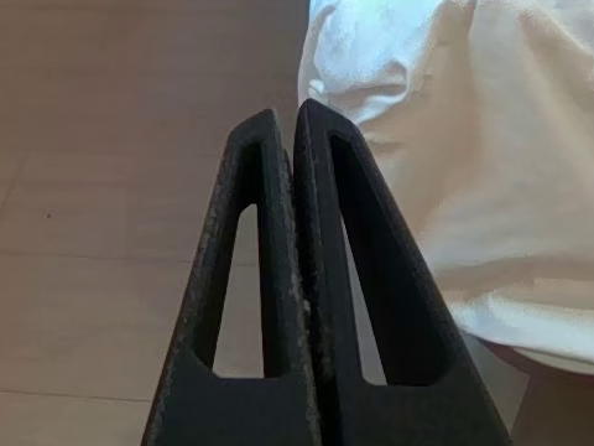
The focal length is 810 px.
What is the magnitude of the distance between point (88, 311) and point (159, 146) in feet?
0.978

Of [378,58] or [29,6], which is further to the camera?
[29,6]

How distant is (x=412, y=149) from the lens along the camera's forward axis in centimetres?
47.0

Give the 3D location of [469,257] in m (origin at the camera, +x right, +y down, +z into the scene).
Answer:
(0.107, 0.020, 0.509)

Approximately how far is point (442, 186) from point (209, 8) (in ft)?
3.305

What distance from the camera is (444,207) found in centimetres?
49.5

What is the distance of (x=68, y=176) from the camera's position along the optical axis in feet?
3.576

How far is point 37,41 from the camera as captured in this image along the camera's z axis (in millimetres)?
1321

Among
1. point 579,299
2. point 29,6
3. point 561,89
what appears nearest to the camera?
point 561,89

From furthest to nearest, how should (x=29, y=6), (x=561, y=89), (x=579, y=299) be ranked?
(x=29, y=6) → (x=579, y=299) → (x=561, y=89)

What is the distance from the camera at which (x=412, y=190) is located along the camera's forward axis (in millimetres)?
488

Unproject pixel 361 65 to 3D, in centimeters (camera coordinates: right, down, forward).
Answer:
(3.8, -8.8, 45.1)

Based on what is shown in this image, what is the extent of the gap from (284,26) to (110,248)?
55.4cm

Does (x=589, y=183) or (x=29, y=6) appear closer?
(x=589, y=183)

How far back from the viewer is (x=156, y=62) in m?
1.286

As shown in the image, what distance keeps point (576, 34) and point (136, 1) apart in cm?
111.8

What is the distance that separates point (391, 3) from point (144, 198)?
0.681m

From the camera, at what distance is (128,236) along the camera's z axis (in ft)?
3.326

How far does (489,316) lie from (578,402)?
365 mm

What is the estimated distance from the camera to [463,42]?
429 mm

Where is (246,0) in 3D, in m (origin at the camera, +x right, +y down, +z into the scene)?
(-0.081, -0.395, 1.418)

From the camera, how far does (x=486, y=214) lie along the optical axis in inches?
19.23
